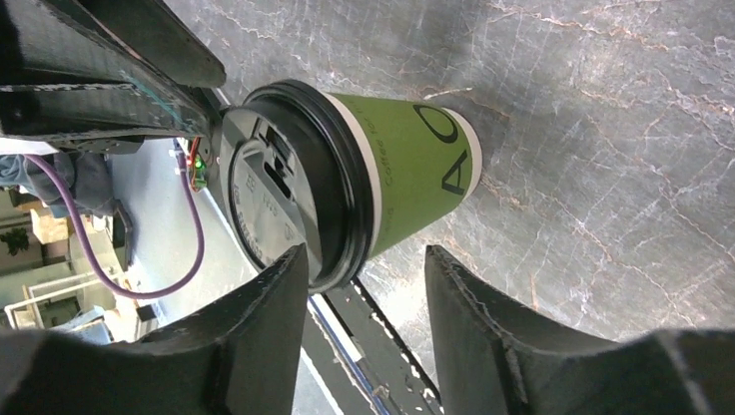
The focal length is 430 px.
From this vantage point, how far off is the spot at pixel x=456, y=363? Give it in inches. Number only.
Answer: 3.8
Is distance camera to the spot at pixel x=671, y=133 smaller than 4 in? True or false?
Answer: false
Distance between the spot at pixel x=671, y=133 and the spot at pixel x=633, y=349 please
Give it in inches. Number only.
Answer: 6.8
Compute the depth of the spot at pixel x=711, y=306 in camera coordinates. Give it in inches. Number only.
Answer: 6.9
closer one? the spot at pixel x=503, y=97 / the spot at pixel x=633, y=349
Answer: spot at pixel x=633, y=349
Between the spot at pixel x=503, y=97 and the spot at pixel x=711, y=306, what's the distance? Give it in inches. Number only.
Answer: 5.1
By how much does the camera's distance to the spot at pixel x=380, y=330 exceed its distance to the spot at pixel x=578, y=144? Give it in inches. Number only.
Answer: 5.1
